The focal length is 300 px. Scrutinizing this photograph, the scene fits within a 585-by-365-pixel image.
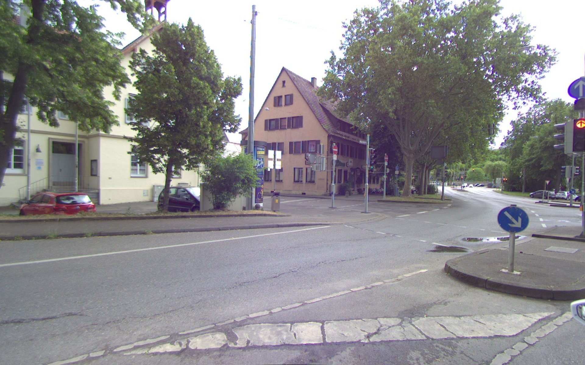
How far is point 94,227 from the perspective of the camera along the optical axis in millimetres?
7585

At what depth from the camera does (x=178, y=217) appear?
396 inches

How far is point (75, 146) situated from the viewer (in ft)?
72.3

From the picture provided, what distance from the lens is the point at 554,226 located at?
1073cm

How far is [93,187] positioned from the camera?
20.2 metres

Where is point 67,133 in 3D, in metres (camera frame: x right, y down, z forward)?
(-15.84, -3.43, 20.92)

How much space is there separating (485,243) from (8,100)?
1556cm

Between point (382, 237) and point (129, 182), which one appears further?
point (129, 182)

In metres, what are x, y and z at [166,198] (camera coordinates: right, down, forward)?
(-5.03, 0.53, 11.74)

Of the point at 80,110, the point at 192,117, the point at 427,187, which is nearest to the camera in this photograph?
the point at 192,117

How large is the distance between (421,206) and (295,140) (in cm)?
1803

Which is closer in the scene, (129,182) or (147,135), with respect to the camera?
(147,135)

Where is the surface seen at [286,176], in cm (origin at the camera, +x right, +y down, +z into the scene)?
(-91, -89, 3510)

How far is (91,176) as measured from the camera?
2112 cm

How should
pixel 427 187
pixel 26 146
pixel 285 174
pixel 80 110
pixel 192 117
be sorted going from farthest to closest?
1. pixel 427 187
2. pixel 285 174
3. pixel 26 146
4. pixel 80 110
5. pixel 192 117

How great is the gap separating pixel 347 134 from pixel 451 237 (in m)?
29.2

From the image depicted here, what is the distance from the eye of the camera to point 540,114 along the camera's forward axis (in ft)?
234

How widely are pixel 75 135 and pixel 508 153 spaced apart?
85.2 meters

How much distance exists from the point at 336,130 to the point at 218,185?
79.9 feet

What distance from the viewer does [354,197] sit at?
91.5 feet

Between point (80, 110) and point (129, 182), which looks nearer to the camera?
point (80, 110)

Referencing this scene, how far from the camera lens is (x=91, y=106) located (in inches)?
498

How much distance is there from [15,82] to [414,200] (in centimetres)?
2555
